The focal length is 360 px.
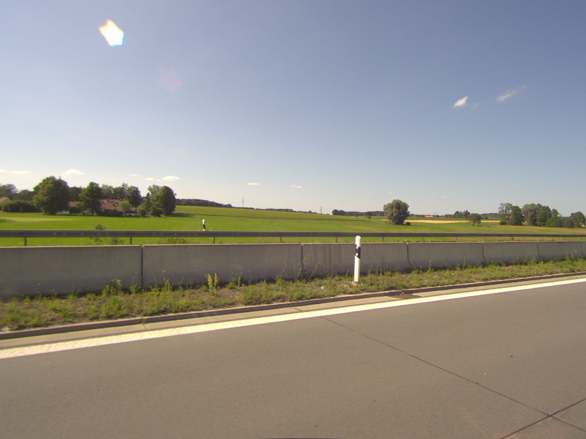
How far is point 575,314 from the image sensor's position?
6019 mm

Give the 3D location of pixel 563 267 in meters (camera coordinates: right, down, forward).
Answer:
(9.26, 1.58, 12.11)

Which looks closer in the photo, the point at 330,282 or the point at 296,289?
the point at 296,289

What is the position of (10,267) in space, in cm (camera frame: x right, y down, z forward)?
(-455, 74, 592)

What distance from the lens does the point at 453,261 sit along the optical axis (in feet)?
36.4

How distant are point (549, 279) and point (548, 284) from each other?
85 centimetres

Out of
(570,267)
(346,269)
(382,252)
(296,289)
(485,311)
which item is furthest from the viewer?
(570,267)

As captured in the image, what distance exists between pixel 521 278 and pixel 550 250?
5.54m

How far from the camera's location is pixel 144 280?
22.2 feet

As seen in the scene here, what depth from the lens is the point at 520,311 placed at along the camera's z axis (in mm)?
6071

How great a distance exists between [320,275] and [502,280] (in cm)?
535

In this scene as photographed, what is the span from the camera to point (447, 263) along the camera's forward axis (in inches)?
427

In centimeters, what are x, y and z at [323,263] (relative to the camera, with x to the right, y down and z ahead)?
(74, 104, 871)

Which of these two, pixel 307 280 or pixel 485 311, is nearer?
pixel 485 311

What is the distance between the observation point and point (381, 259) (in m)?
9.75

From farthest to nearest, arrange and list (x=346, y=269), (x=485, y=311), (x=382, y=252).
(x=382, y=252), (x=346, y=269), (x=485, y=311)

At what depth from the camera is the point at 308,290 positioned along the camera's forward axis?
7.22 m

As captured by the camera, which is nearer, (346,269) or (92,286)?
(92,286)

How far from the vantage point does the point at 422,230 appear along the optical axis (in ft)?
89.0

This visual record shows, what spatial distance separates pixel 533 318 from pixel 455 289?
7.73ft

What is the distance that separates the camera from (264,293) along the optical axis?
6.80 meters

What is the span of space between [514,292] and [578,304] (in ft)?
3.73

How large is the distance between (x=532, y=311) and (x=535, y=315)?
25 cm
